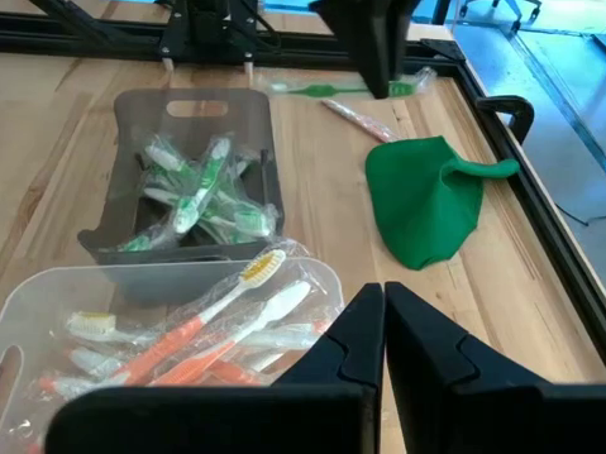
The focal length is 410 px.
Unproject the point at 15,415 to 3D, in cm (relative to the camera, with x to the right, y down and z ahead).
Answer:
(-16.4, 10.8, 25.4)

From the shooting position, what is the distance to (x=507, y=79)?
2.457 metres

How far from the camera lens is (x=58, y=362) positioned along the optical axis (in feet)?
0.893

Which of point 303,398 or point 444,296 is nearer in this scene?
point 303,398

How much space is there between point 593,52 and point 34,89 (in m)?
3.571

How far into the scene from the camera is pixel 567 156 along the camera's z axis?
1962mm

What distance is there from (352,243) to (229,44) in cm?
35.5

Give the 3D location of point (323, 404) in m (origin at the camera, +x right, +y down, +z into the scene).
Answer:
(0.002, 0.015, 0.034)

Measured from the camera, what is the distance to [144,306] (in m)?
0.315

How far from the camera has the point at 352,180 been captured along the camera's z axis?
45.5 centimetres

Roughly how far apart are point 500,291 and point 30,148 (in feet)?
1.634

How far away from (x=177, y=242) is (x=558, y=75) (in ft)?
9.949

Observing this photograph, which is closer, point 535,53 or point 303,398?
point 303,398

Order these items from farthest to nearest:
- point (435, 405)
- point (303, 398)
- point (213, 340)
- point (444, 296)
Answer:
1. point (444, 296)
2. point (213, 340)
3. point (435, 405)
4. point (303, 398)

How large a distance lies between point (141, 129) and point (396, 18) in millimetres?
256

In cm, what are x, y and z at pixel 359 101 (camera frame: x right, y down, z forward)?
(7.9, -17.2, 55.8)

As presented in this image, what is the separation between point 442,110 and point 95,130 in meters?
0.436

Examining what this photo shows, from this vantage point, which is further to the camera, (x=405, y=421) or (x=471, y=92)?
(x=471, y=92)

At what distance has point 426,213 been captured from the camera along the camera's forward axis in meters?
0.384

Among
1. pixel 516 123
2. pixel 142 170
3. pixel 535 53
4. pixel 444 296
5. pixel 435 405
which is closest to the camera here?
pixel 435 405

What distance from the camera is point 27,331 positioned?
266mm

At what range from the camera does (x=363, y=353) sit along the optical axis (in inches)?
2.56

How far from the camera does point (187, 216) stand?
318mm
